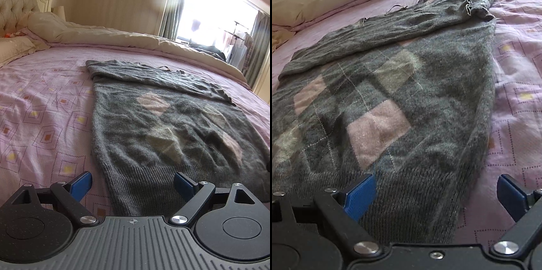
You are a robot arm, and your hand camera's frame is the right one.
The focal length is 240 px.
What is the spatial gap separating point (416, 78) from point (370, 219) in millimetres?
156

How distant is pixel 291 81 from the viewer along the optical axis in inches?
15.59

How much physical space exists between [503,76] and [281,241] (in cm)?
21.6

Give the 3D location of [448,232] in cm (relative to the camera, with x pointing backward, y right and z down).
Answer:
(-13.6, 2.4, 6.0)

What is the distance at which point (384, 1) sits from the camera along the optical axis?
2.186ft

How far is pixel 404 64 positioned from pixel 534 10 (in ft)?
0.71

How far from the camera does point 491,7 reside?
34.1 centimetres

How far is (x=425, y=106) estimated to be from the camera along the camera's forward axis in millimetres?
221

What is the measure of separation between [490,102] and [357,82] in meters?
0.18

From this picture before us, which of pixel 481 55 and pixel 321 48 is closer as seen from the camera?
pixel 481 55

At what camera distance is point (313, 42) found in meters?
0.57

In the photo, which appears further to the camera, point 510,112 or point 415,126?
point 415,126

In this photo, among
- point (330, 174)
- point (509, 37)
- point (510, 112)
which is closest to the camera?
point (510, 112)

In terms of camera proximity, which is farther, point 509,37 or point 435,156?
point 509,37

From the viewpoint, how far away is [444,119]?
7.92 inches

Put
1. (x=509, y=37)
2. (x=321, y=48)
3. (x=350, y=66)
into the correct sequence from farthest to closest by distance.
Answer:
1. (x=321, y=48)
2. (x=350, y=66)
3. (x=509, y=37)

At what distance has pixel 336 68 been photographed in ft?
1.15

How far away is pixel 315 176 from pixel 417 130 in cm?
10.6

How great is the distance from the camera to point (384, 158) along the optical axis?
19.8cm

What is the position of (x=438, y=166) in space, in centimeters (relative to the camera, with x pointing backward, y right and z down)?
(-17.2, 2.3, 2.3)

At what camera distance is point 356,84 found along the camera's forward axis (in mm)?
290

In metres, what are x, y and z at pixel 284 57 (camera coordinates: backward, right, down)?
(-0.604, -0.365, -0.219)

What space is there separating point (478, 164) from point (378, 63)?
0.21 meters
